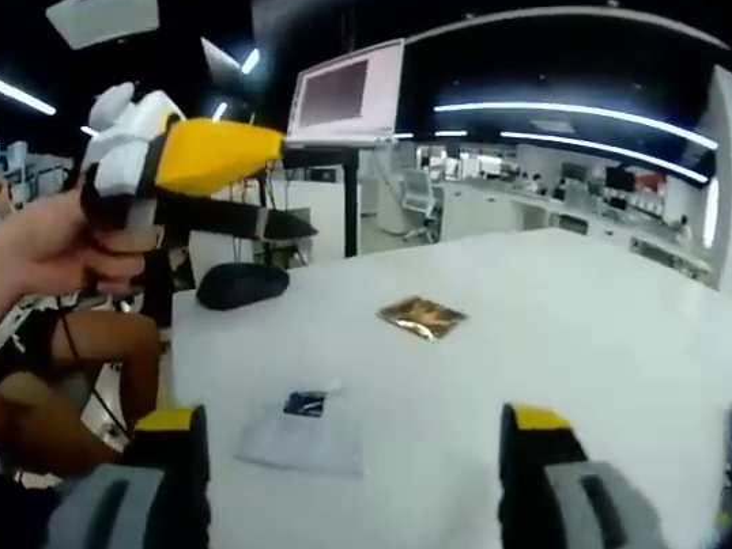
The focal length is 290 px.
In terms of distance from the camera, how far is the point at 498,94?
3737mm

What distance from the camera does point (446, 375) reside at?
180 millimetres

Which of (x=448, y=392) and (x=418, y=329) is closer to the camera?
(x=448, y=392)

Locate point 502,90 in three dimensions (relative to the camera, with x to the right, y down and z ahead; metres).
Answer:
(2.276, -3.039, 3.584)

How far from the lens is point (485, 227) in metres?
2.68

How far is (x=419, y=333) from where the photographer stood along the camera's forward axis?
23.1 centimetres

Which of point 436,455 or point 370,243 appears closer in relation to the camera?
point 436,455

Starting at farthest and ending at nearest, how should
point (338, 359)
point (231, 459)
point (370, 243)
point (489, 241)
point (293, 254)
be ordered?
point (370, 243), point (293, 254), point (489, 241), point (338, 359), point (231, 459)

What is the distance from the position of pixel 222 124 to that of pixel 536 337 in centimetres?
27.1

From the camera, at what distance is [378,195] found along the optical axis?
4.01 meters

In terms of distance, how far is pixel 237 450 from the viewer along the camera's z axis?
115mm

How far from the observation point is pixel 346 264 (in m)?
0.39

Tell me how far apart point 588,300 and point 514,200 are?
249.4 cm

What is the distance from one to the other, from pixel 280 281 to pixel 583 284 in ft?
1.42

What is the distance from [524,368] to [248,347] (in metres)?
0.21

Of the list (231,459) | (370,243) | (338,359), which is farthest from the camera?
(370,243)

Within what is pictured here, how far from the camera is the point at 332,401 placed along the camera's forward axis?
6.15 inches

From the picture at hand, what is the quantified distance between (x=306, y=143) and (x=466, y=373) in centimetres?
35.2

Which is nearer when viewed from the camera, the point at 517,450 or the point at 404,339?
the point at 517,450

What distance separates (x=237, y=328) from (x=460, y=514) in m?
0.21

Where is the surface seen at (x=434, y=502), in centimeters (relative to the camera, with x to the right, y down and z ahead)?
(3.2, 10.0, 9.4)

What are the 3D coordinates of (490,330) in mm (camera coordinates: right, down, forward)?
(111, 49, 234)

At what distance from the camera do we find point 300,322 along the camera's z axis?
0.24 metres
